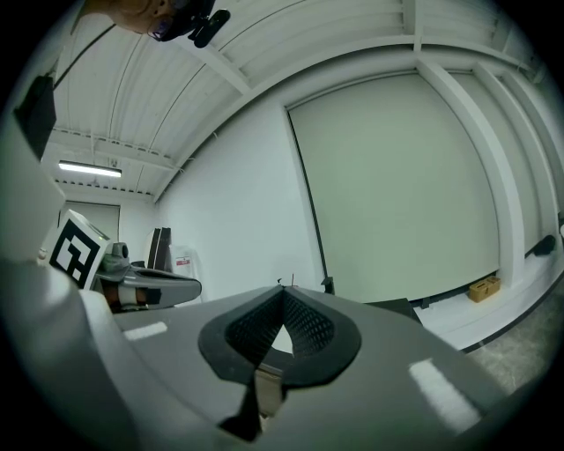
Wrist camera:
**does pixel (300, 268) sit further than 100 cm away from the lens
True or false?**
False.

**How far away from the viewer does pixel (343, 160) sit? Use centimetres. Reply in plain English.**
Measured from the camera, pixel (343, 160) is 90.3 cm away.

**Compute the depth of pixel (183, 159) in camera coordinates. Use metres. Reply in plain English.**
Pixel (183, 159) appears at a camera distance of 1.641 m.

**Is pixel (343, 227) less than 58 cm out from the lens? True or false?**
False.

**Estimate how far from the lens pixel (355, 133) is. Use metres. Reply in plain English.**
Pixel (355, 133) has a depth from the camera of 0.846 m.

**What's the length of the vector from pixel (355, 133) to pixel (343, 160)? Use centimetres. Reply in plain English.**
Taking depth into account, pixel (355, 133) and pixel (343, 160) are 26.0 cm apart.

